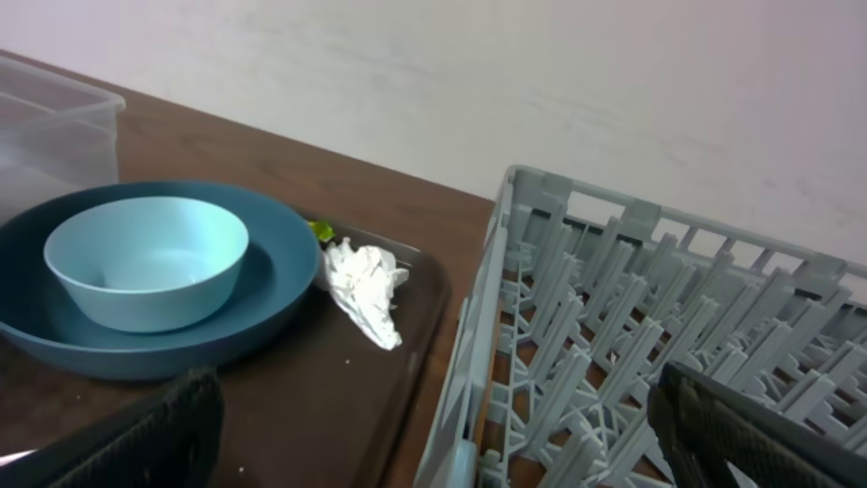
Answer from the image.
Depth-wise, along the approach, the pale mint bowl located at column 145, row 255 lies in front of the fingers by 23.3 cm.
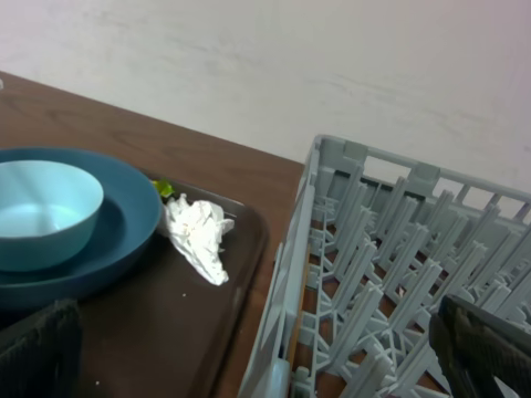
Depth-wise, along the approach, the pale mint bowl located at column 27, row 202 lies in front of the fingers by 23.9 cm.
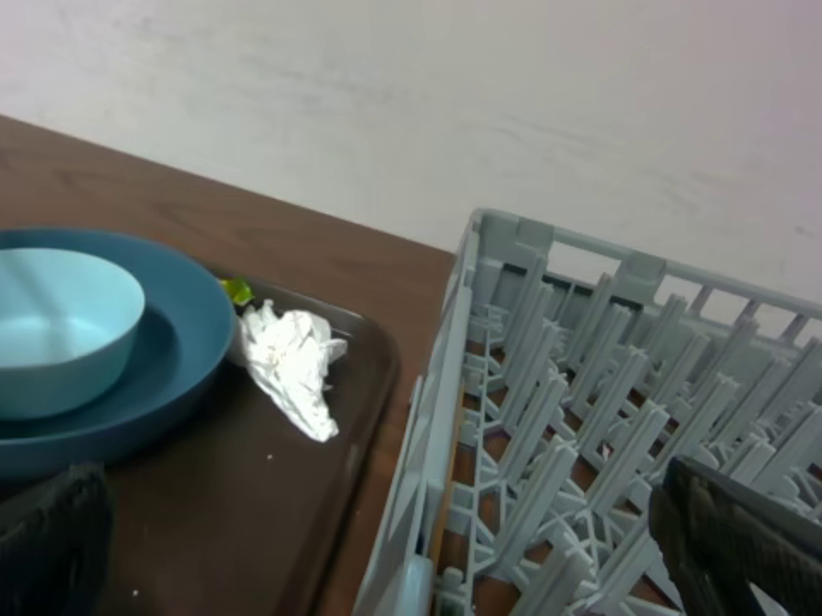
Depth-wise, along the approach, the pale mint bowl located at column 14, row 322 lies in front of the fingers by 23.3 cm.
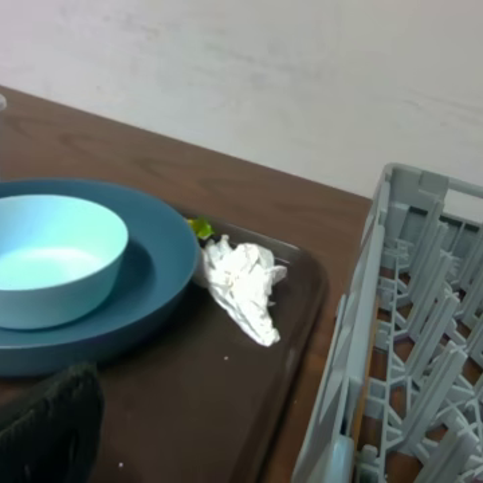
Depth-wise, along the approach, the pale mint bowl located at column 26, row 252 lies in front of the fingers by 23.3 cm.
